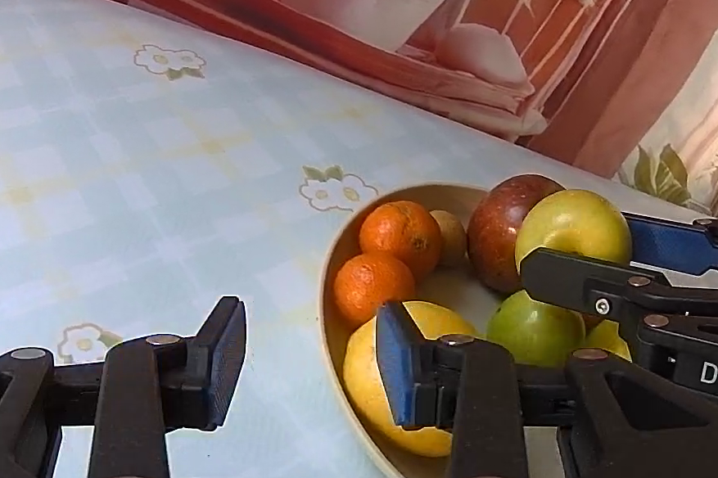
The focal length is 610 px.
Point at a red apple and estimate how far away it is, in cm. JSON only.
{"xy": [494, 225], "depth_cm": 27.7}
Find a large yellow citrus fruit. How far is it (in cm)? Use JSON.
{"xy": [358, 380], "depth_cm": 20.3}
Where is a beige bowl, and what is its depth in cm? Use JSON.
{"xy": [453, 287], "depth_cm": 29.3}
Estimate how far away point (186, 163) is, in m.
0.308
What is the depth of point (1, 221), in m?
0.245
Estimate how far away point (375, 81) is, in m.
0.525
